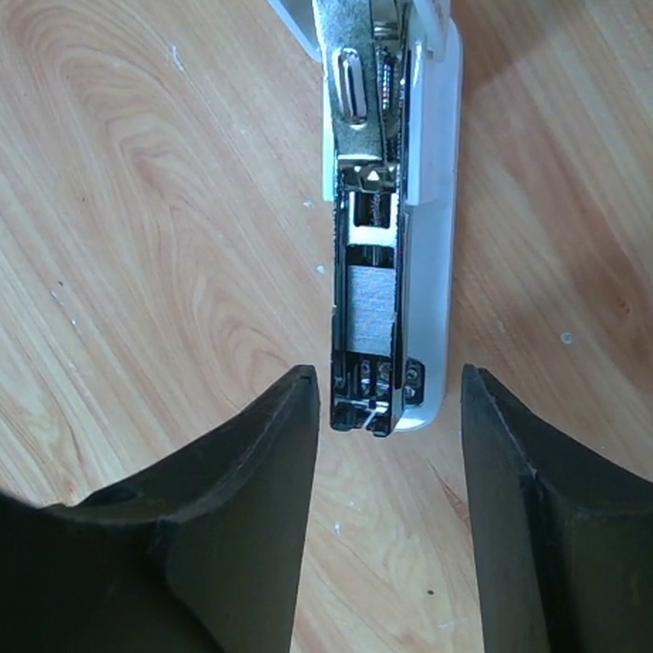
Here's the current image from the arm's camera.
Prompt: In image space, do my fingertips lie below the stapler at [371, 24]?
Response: yes

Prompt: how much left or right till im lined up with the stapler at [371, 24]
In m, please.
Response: 0.003 m to the right

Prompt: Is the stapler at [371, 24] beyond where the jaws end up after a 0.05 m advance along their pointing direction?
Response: no

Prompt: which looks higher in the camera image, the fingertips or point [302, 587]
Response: the fingertips

